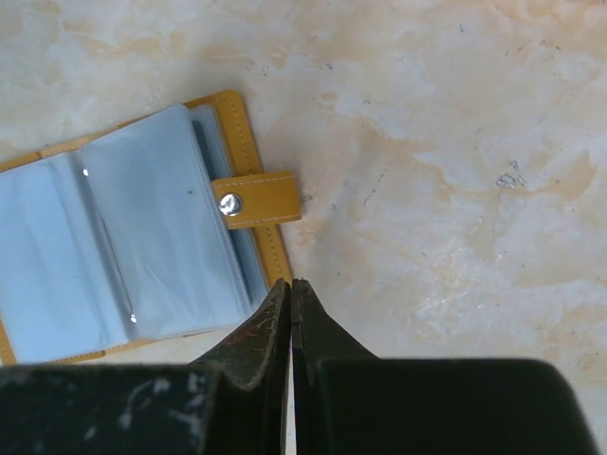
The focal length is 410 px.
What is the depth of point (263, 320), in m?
0.101
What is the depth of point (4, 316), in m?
0.204
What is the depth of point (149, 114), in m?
0.188
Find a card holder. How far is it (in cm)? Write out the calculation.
Position in the image: (113, 263)
Opposite edges: (98, 133), (166, 336)
Apparent size = √((166 − 98)² + (336 − 133)²) = 214 px
True size ≈ 9.7 cm
Distance = focal length × true size / apparent size = 410 × 9.7 / 214 = 18.6 cm
